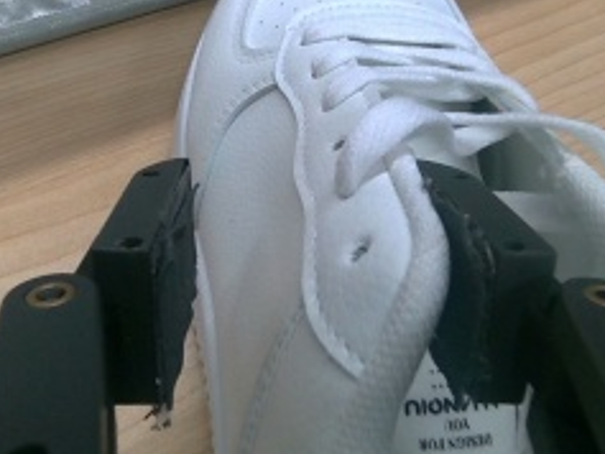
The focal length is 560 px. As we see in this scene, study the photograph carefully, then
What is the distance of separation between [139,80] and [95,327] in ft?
0.545

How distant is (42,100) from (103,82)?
24 millimetres

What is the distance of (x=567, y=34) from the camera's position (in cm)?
28.1

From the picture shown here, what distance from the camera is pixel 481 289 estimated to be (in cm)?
8.3

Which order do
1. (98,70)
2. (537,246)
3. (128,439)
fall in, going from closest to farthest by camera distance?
(537,246)
(128,439)
(98,70)

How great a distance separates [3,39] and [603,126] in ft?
0.840

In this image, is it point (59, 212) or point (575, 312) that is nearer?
point (575, 312)

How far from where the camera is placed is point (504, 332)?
8.4 centimetres

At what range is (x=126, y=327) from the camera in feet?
0.265

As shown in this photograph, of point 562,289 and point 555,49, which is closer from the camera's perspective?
point 562,289

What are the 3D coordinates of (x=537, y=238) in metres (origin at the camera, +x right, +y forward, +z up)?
(0.034, 0.083, -0.002)

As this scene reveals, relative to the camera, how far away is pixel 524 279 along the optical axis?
0.081 meters

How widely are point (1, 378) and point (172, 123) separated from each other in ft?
0.522

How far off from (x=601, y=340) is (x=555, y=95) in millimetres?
220

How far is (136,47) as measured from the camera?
0.723ft

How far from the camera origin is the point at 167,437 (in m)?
0.159

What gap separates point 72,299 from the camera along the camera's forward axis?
72 millimetres

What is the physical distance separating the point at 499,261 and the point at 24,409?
0.207 feet

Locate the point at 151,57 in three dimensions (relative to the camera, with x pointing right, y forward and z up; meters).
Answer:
(-0.061, 0.220, 0.069)

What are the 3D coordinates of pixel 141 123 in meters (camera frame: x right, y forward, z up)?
(-0.061, 0.204, 0.039)

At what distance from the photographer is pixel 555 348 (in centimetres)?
7.7

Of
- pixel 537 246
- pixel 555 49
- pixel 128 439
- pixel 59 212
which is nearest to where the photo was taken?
pixel 537 246

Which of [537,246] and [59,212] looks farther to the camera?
[59,212]
